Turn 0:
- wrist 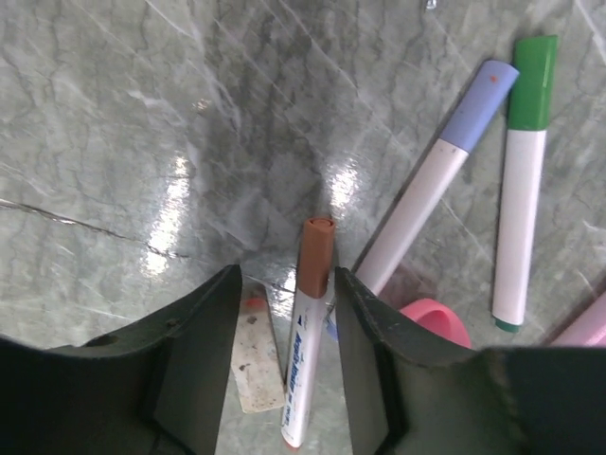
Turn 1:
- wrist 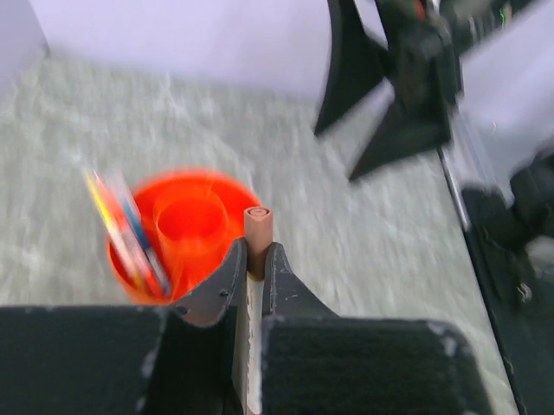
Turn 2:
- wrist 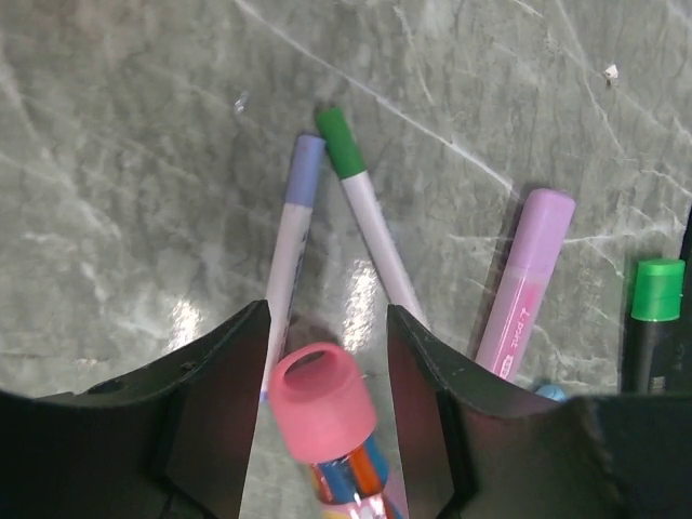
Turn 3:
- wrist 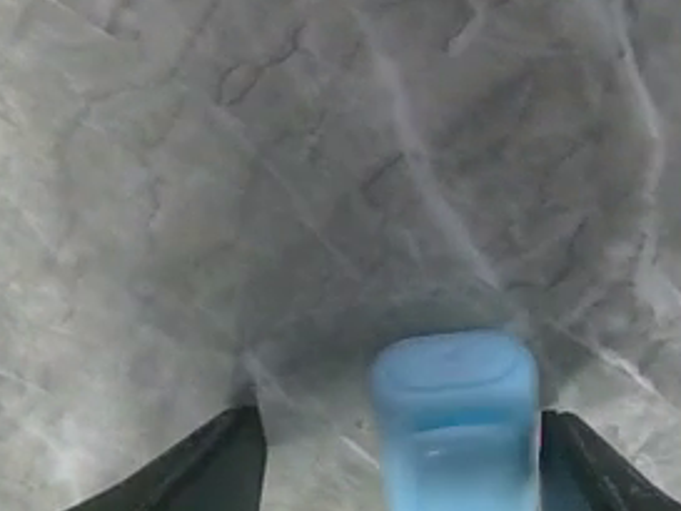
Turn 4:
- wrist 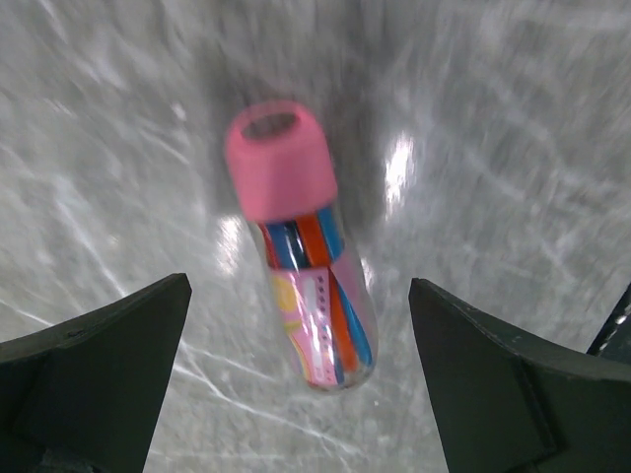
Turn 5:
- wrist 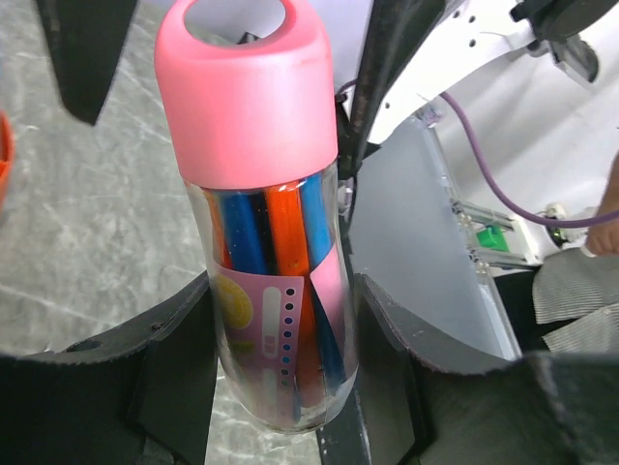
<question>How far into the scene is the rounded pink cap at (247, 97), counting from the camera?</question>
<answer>~0.077 meters.</answer>
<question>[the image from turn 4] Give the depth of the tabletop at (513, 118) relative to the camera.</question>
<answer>~0.179 meters.</answer>
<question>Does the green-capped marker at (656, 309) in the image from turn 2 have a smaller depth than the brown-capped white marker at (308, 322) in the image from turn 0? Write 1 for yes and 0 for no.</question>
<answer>0</answer>
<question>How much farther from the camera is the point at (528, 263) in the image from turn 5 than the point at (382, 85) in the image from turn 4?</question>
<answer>0.747 meters.</answer>
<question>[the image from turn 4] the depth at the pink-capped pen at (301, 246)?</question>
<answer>~0.162 meters.</answer>
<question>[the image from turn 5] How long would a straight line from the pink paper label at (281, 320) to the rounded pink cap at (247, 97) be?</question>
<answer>~0.060 meters.</answer>
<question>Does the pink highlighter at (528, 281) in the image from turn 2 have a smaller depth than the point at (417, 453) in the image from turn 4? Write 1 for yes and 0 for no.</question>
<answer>1</answer>
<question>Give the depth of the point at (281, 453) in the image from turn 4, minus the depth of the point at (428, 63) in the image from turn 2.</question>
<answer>0.073 meters.</answer>
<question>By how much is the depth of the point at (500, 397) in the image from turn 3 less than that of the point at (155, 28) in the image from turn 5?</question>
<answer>0.396 meters.</answer>
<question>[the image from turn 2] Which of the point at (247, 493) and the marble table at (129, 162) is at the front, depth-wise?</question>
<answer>The marble table at (129, 162).</answer>
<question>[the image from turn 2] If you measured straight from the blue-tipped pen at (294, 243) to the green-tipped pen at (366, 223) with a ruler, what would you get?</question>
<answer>~0.034 meters.</answer>
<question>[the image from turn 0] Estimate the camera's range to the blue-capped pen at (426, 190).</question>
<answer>~0.141 meters.</answer>
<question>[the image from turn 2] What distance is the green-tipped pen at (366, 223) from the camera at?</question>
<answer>~0.197 meters.</answer>
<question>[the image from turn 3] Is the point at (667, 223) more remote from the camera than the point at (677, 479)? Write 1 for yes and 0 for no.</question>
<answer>0</answer>
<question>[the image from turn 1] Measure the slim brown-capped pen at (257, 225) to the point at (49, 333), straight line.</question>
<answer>~0.103 meters.</answer>
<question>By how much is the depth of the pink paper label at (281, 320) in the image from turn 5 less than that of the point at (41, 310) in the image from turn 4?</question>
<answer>0.113 meters.</answer>
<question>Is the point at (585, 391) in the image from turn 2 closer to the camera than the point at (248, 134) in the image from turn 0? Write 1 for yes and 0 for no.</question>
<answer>0</answer>
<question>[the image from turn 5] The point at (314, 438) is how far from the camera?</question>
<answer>~0.419 meters.</answer>
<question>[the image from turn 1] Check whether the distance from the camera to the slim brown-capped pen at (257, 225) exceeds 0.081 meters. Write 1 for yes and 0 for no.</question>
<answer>1</answer>
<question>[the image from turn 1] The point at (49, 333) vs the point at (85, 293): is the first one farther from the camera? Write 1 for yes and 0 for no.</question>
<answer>0</answer>
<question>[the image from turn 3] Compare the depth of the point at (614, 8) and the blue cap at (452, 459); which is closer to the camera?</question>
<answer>The point at (614, 8).</answer>
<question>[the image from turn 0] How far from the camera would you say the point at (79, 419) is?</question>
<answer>~0.048 meters.</answer>
